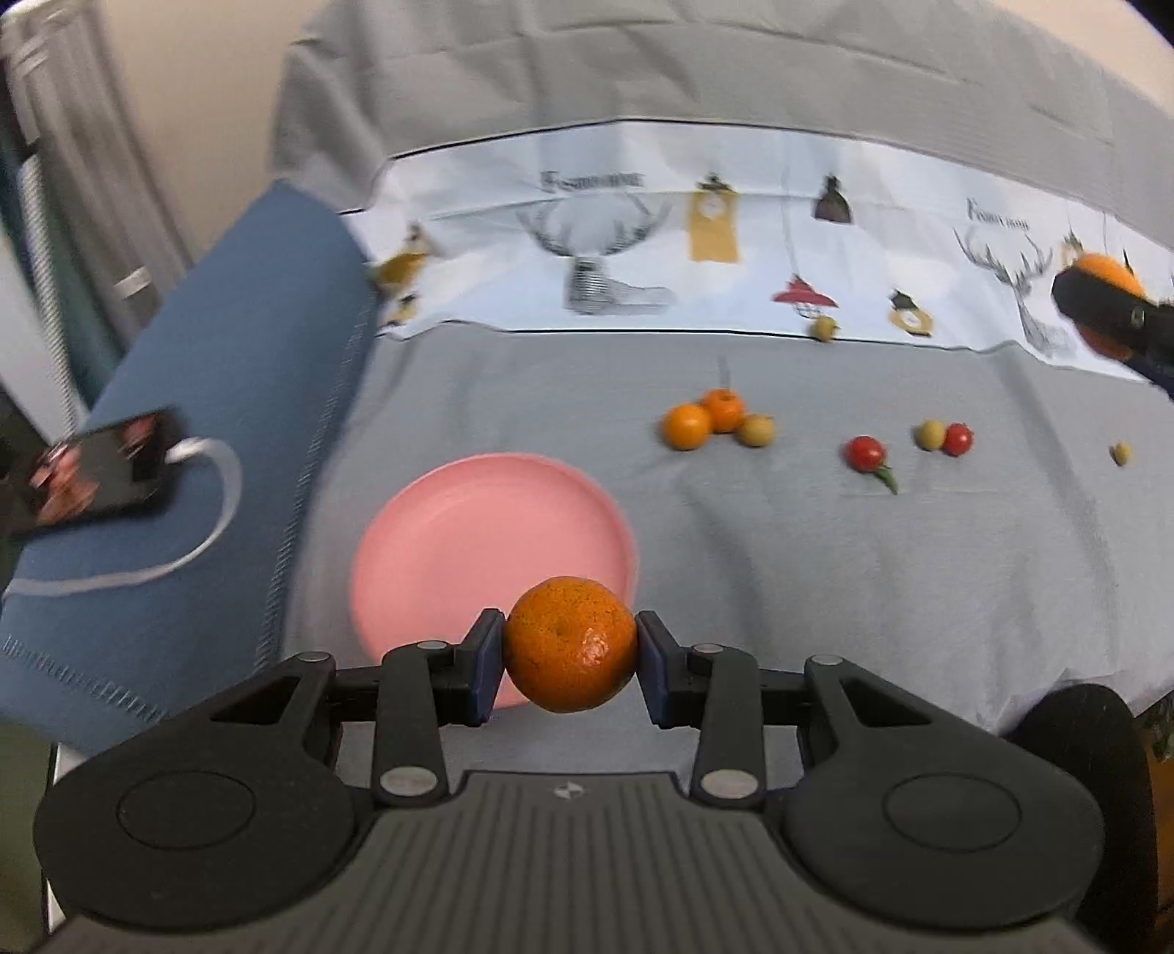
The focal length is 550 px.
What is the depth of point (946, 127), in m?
0.50
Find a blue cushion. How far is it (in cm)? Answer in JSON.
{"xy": [258, 346], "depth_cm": 38.1}
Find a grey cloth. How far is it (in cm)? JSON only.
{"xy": [1017, 564], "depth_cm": 35.8}
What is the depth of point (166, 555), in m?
0.26
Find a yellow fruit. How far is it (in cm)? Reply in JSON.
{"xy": [931, 435], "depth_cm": 43.5}
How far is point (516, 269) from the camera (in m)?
0.62
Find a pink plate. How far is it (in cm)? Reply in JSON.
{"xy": [478, 531], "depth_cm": 41.3}
